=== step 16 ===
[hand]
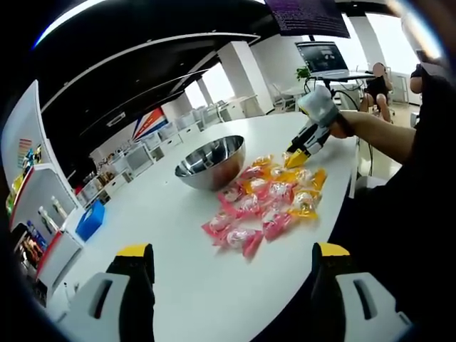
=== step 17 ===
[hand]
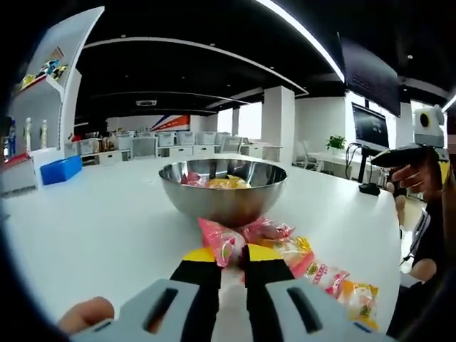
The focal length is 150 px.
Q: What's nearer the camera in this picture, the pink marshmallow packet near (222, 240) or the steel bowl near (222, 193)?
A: pink marshmallow packet
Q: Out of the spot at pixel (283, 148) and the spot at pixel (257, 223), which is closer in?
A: spot at pixel (257, 223)
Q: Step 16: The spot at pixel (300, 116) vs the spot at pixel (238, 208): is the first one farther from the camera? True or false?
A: true
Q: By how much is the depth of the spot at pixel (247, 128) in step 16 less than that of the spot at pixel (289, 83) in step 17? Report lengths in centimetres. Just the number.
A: 281.6
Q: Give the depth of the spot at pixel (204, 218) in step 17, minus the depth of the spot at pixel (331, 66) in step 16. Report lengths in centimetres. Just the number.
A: -42.0
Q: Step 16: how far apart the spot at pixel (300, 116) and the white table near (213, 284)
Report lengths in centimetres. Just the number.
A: 74.2
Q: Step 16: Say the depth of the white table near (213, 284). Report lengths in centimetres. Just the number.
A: 17.6
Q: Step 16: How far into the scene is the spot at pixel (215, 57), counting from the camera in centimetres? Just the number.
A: 414.7
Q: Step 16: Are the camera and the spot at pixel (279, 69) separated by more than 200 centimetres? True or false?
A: true
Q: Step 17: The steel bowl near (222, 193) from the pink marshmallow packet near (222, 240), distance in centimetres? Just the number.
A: 6.0
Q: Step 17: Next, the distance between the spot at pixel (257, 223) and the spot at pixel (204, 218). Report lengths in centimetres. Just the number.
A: 8.9
